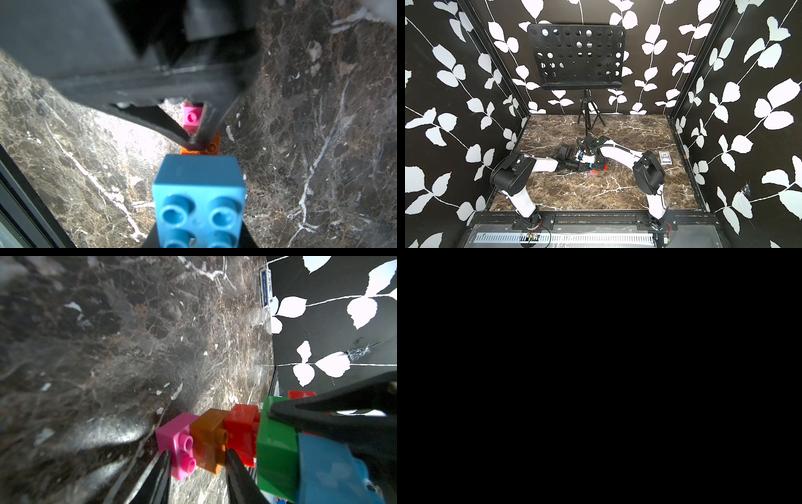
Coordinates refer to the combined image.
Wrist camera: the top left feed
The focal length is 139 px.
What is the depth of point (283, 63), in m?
0.13
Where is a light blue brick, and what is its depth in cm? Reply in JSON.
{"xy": [199, 193], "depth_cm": 4.8}
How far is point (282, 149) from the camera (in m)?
0.16
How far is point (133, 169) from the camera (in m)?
0.17
